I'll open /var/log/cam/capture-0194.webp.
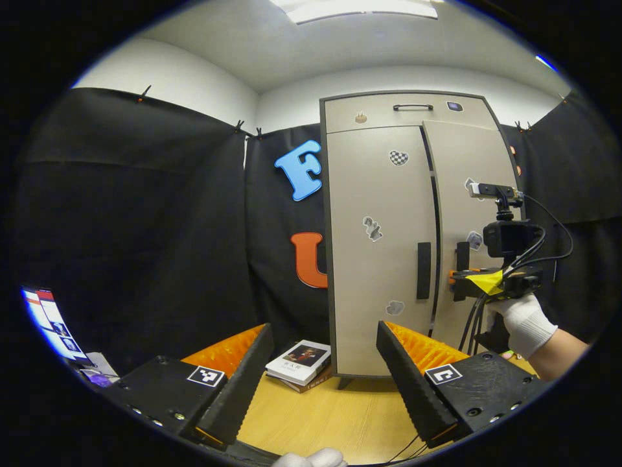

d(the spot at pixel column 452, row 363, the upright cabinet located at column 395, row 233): 0.399 meters
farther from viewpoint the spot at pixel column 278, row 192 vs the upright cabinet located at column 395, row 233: the spot at pixel column 278, row 192
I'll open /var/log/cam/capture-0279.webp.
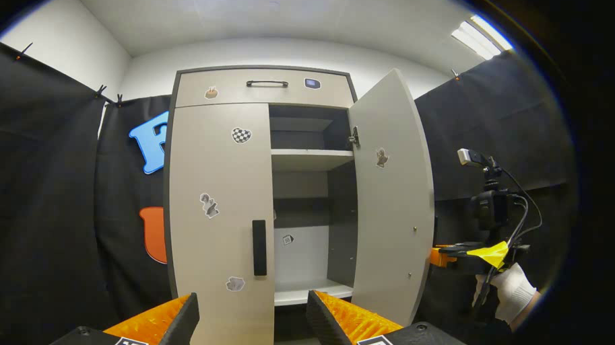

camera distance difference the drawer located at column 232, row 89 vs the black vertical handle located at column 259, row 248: 0.080 meters
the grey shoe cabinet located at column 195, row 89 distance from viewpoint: 0.484 meters
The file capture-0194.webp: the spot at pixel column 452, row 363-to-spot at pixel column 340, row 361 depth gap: 0.419 meters
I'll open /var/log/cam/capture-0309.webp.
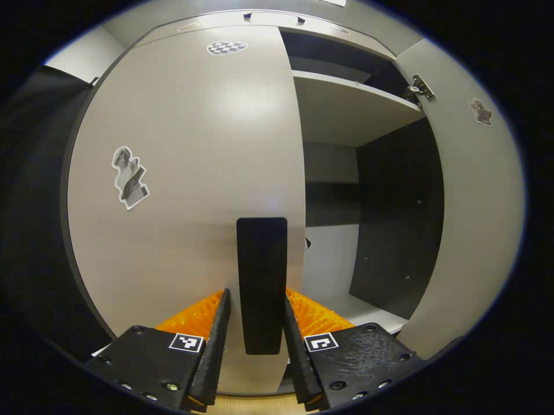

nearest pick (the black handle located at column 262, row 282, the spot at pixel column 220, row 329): the spot at pixel column 220, row 329
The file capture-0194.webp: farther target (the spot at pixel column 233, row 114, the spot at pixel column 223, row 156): the spot at pixel column 233, row 114
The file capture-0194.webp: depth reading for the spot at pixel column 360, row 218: 0.459 meters
